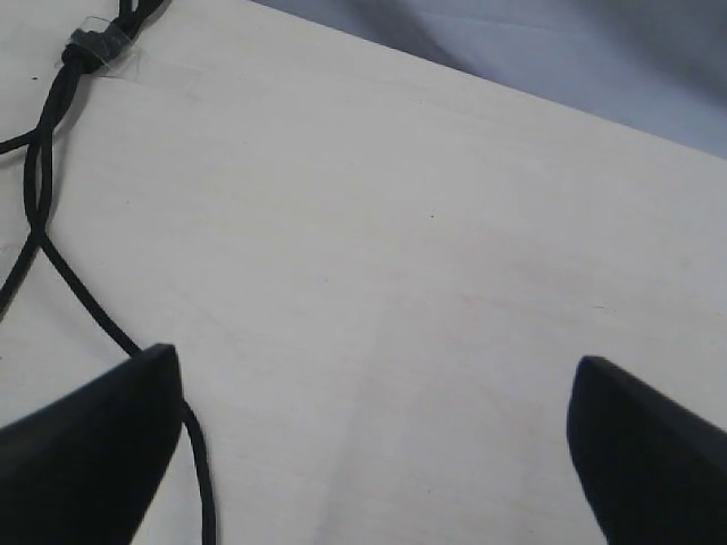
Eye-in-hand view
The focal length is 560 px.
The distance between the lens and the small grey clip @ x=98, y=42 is 40.0 centimetres.
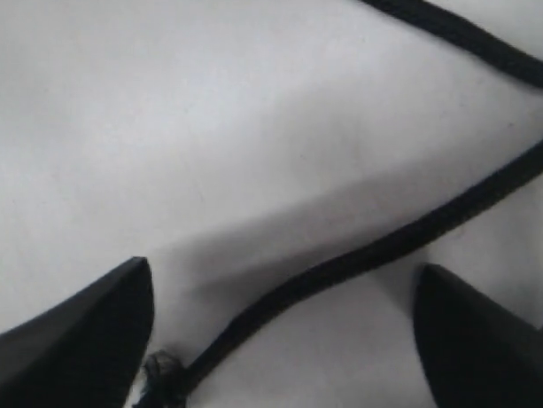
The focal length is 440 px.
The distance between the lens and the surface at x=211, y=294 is 13.6 centimetres.
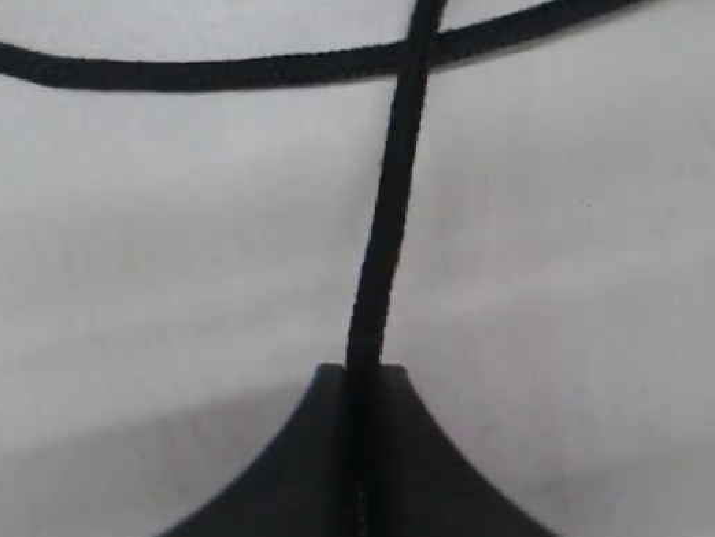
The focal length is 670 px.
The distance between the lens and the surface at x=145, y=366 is 15.8 centimetres.
